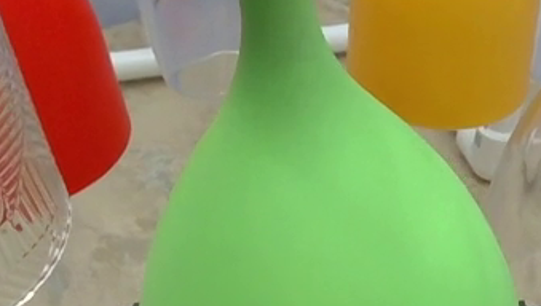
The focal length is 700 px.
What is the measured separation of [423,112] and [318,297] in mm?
210

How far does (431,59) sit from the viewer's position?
27.9 cm

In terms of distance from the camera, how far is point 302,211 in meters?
0.097

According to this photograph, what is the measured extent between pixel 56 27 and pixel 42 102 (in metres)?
0.026

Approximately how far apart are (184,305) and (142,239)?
38.9cm

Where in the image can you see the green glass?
(329,295)

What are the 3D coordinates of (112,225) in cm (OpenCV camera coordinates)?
(-10.9, 5.1, 49.7)

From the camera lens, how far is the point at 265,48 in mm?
97

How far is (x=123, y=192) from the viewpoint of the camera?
0.522 m

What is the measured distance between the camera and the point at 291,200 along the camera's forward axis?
0.097 m

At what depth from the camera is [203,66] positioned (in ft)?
1.077

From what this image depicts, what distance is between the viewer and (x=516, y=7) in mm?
271

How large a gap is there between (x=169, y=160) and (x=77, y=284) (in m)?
0.128

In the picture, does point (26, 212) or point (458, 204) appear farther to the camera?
point (26, 212)

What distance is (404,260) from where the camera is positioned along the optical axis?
0.098 metres

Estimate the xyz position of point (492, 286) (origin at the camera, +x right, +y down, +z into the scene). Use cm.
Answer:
(3.6, 2.1, 10.7)

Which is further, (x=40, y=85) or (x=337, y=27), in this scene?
(x=337, y=27)

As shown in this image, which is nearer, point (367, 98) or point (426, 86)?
point (367, 98)
